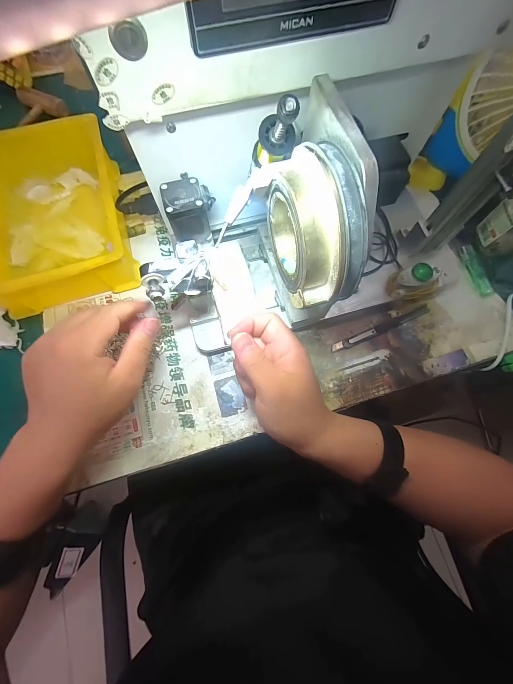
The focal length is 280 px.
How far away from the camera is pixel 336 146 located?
0.611ft

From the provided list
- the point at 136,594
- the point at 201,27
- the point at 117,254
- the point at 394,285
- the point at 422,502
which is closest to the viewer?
the point at 201,27

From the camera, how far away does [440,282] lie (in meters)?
0.362

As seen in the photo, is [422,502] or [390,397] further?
[390,397]

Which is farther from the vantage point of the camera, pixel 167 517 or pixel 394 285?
pixel 167 517

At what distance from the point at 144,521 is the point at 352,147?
550 mm

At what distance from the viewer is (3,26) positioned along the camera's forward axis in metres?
0.062

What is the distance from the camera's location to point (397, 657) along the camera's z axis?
9.08 inches

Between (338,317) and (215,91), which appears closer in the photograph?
(215,91)

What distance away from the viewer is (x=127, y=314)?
241 mm

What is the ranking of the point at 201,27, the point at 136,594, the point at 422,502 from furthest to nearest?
1. the point at 136,594
2. the point at 422,502
3. the point at 201,27

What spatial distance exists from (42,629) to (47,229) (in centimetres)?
113.2

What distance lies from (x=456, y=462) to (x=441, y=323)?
175 mm

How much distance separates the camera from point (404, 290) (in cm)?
34.5

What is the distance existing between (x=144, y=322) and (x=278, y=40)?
0.221 metres

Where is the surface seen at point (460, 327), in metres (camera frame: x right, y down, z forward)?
(0.258, -0.018, 0.353)

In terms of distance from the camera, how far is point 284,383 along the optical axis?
226mm

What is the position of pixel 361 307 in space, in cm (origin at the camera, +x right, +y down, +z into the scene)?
(13.3, -4.3, 35.3)

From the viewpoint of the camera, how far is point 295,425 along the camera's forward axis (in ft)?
0.753

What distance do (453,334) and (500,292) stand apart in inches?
4.20

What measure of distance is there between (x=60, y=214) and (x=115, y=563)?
503 millimetres

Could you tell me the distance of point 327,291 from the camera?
0.734 feet

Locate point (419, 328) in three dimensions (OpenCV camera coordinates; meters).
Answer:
(0.211, -0.017, 0.361)
